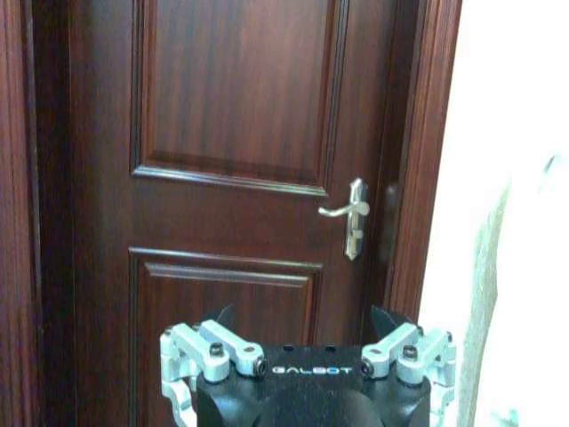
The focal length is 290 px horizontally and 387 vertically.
From the lens, the surface at (385, 159) is about 716 mm away.
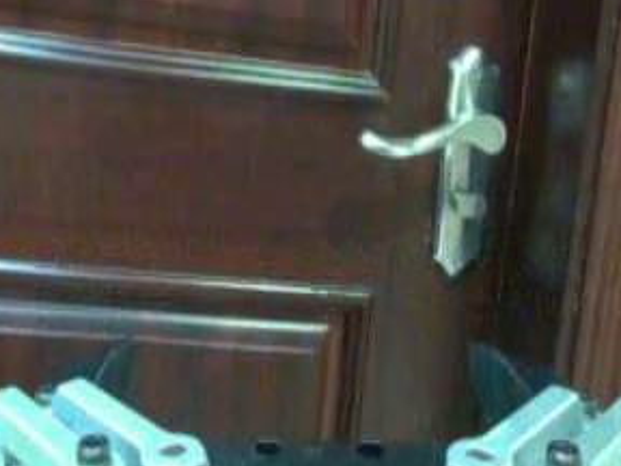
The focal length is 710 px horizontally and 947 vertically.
From the lens, the silver lever handle located at (453, 143) is about 645 mm away.
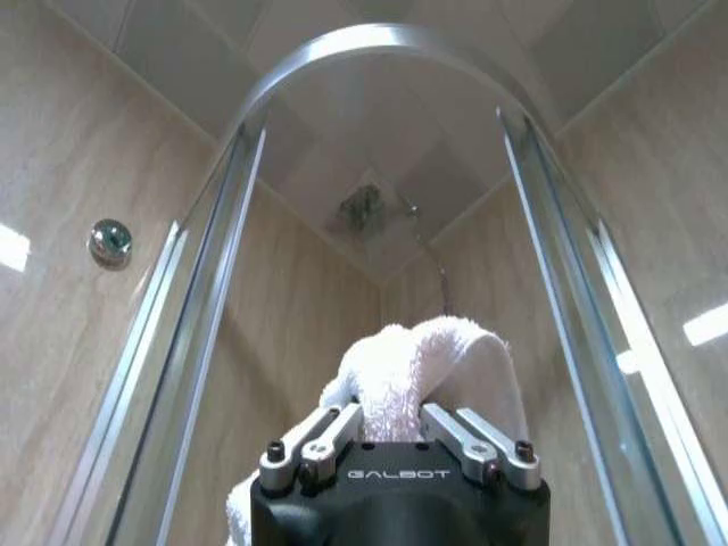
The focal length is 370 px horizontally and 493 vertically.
From the lens, the surface at (182, 27) is about 1187 mm away.
